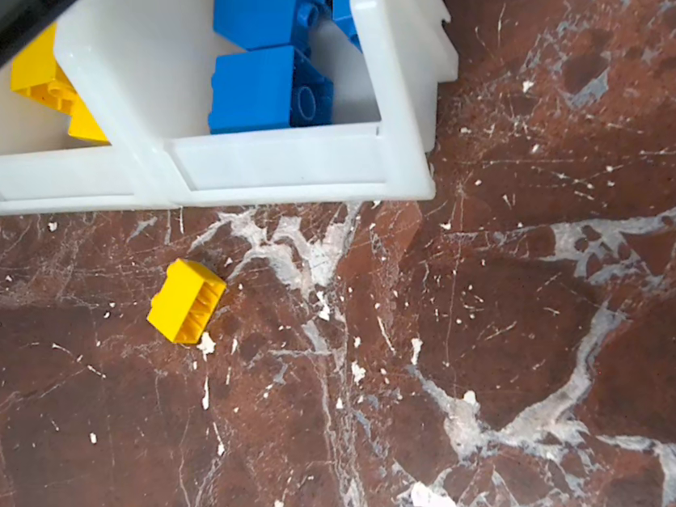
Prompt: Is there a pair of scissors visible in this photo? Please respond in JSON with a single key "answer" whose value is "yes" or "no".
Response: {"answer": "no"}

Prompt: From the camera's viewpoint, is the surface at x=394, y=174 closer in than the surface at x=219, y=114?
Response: yes

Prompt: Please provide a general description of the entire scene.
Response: The photo shows a reddish-brown stone-like surface with white and grey veins, on which a single yellow toy brick is lying. At the top left, white open-fronted bins hold further toy bricks, with yellow ones on the left and blue ones on the right. A dark object is partly visible in the upper left corner.

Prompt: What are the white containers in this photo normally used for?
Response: They are normally used for storing and sorting small items.

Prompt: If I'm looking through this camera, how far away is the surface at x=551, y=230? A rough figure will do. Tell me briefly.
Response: The camera is 20 centimetres from the surface at x=551, y=230.

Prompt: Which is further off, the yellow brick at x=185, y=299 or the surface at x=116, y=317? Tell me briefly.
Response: The more distant is the surface at x=116, y=317.

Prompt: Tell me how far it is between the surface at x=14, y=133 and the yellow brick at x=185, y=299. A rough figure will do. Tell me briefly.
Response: Roughly 13 centimetres.

